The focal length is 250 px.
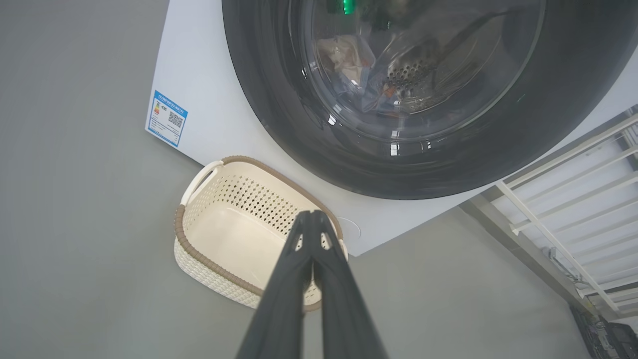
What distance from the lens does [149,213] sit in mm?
429

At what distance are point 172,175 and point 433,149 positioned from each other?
0.489 m

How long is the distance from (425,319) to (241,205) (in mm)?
598

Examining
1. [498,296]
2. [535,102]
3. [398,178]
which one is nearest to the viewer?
[535,102]

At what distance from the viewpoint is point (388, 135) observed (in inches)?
15.79

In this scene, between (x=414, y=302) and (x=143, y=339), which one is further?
(x=414, y=302)

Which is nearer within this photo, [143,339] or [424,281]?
[143,339]

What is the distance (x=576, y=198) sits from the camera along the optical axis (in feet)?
3.986

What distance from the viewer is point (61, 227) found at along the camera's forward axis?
1.127ft

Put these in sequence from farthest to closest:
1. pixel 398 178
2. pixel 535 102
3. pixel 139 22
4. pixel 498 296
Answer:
pixel 498 296 > pixel 139 22 > pixel 398 178 > pixel 535 102

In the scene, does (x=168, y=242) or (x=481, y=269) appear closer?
(x=168, y=242)

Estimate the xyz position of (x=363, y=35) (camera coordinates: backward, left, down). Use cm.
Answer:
(-39.5, -7.2, -22.6)

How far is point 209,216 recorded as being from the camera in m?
0.494

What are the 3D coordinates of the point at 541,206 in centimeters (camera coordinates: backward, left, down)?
(-130.3, -122.6, 18.0)

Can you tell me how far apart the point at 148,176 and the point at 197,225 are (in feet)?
0.435

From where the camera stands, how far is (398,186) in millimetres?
396

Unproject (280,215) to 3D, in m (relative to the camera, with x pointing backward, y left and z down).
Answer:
(-0.543, 0.086, 0.093)

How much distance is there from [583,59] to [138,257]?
0.652 m

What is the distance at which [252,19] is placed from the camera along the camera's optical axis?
297 mm

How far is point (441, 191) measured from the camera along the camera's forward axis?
384 millimetres

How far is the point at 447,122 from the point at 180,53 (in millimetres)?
425

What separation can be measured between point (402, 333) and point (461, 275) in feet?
1.506

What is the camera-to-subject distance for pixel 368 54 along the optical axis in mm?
401
